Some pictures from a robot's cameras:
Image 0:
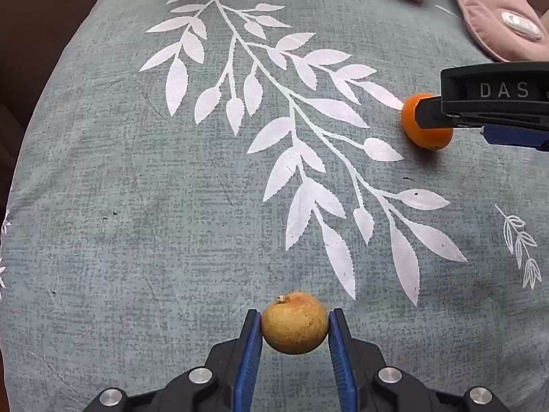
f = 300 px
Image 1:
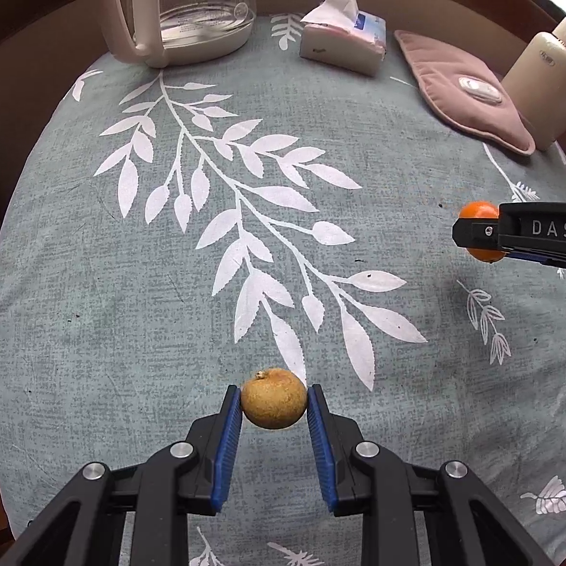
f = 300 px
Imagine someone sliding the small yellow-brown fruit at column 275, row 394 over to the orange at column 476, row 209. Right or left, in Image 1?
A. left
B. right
B. right
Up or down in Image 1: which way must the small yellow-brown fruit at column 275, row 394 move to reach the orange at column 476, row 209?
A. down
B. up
B. up
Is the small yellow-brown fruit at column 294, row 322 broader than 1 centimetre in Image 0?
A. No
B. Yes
B. Yes
